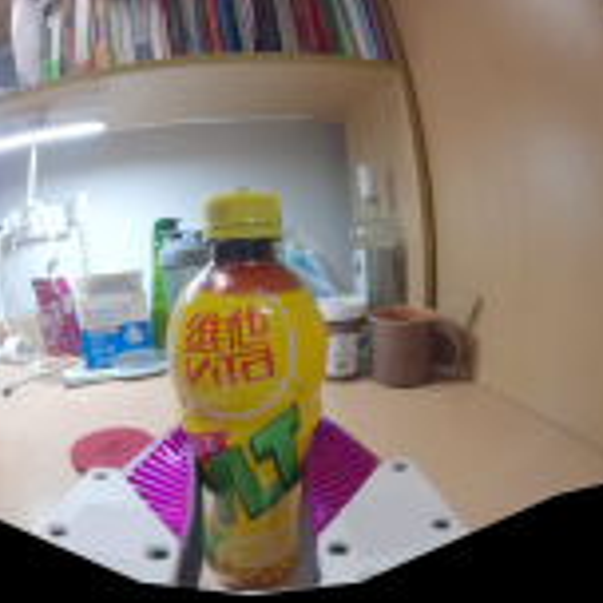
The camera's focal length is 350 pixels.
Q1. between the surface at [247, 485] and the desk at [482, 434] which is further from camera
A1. the desk at [482, 434]

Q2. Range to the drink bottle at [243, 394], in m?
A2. 0.095 m

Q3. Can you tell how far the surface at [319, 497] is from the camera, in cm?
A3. 8.7 cm

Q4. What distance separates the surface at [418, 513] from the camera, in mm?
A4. 74 mm

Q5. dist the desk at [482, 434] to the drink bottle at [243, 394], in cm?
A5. 30.9 cm

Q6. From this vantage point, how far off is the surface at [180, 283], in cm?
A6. 48.5 cm

